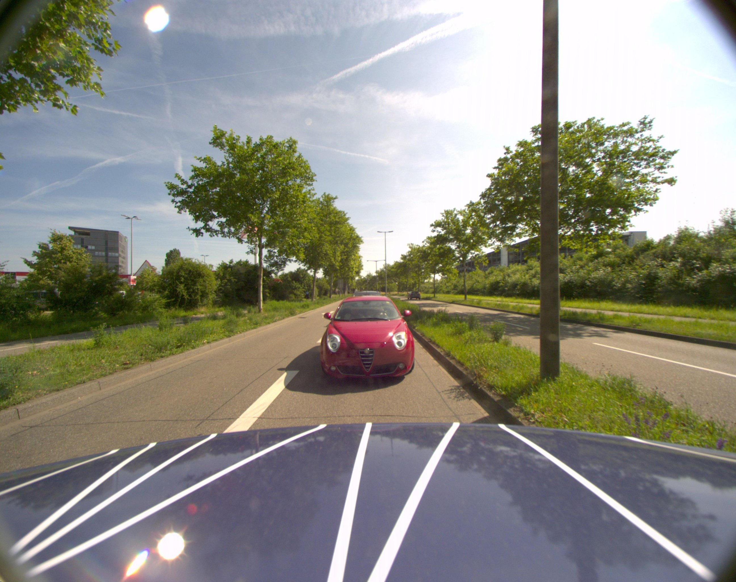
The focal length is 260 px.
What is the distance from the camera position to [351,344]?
14.2 feet

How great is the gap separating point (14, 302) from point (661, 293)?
3729cm

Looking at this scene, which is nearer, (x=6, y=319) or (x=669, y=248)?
(x=6, y=319)

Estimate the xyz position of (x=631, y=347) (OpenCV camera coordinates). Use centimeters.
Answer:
(765, 155, 754)

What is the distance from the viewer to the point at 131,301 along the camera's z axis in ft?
50.4

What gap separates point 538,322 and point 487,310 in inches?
300

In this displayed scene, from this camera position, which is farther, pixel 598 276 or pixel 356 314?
pixel 598 276

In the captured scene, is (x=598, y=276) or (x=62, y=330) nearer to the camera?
(x=62, y=330)

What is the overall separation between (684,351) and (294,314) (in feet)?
52.3

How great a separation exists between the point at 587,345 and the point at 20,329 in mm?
20547

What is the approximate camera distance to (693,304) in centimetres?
1733

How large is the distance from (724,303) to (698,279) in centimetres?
204

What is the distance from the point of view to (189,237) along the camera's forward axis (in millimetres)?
13526

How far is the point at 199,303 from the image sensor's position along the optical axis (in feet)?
64.5

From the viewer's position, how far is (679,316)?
14.0 meters

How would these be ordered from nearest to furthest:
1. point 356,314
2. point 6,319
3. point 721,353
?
1. point 356,314
2. point 721,353
3. point 6,319

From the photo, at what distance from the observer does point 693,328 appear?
9914 mm

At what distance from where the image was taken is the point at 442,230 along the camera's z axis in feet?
102

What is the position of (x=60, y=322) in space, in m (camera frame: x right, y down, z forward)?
(-13.94, 1.29, 11.67)

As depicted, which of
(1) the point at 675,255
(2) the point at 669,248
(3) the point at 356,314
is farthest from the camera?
(2) the point at 669,248

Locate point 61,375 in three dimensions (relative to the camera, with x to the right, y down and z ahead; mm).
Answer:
(-5842, 1543, 4899)

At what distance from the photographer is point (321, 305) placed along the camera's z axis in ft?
83.5

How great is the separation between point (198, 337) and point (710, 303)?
28517 mm
